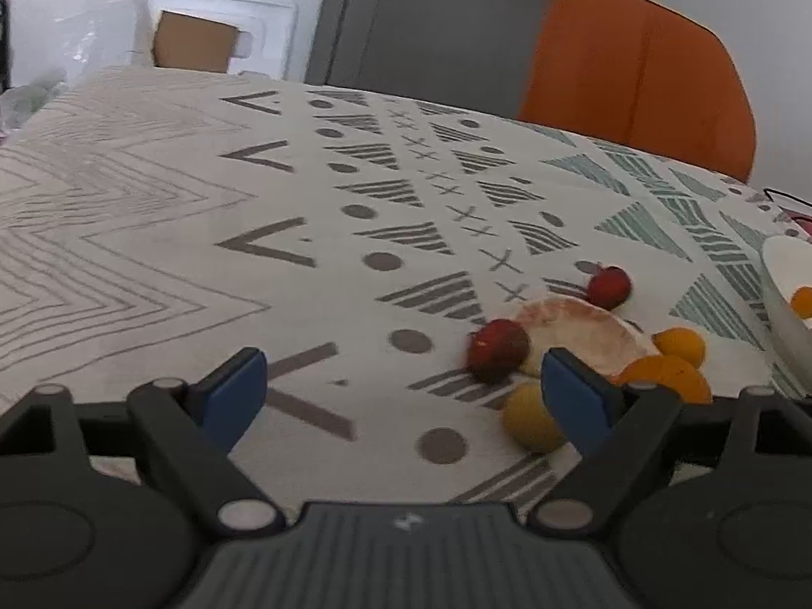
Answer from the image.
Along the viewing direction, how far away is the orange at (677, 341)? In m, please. about 0.238 m
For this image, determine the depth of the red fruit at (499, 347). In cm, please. about 19.8 cm
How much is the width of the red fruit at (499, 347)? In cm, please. about 2.6 cm
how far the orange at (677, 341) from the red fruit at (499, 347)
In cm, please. about 10.6 cm
